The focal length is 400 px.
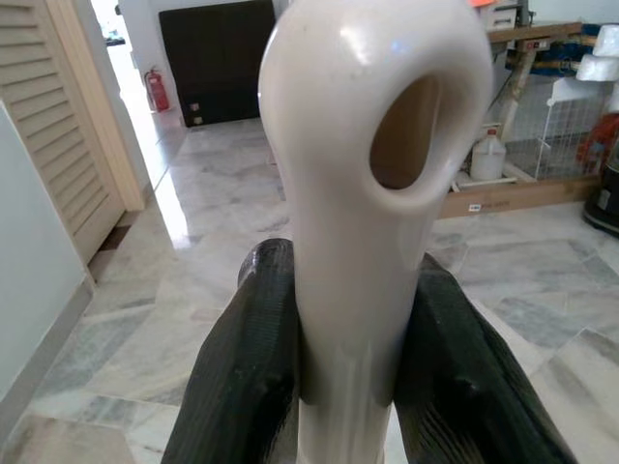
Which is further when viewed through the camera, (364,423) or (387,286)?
(364,423)

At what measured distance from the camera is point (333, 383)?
7.3cm

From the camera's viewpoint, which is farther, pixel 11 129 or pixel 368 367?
pixel 11 129

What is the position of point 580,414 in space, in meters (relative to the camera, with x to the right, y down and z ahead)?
(0.613, 0.416, 0.912)

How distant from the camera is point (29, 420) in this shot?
1013 millimetres

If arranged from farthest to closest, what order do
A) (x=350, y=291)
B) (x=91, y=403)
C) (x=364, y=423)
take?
(x=91, y=403) → (x=364, y=423) → (x=350, y=291)

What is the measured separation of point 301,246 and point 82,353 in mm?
1375

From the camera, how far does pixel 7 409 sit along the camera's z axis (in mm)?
998

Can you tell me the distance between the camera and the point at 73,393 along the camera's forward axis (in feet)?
3.489

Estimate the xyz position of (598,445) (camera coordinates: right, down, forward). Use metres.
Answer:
(0.612, 0.456, 0.858)

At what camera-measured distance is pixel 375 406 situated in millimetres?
79

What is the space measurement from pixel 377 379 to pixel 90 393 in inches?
48.48

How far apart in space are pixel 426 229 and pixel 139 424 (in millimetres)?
1116

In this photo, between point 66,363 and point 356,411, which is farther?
point 66,363

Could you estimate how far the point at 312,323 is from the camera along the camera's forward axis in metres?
0.067

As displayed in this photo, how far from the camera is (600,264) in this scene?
1.360 metres

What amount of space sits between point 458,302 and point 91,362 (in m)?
1.330

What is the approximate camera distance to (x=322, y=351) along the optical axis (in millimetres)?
69

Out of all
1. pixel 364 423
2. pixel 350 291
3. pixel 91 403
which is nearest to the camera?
pixel 350 291

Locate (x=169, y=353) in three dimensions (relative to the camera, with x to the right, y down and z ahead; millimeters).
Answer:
(-424, 348, 1145)

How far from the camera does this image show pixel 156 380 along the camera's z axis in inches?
42.14

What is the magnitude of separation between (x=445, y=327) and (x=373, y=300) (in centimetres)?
1.2

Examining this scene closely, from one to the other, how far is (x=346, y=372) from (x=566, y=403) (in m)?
1.114
